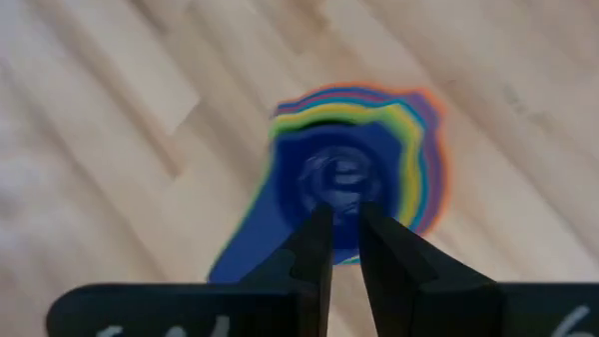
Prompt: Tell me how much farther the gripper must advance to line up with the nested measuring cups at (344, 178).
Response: 0.026m.

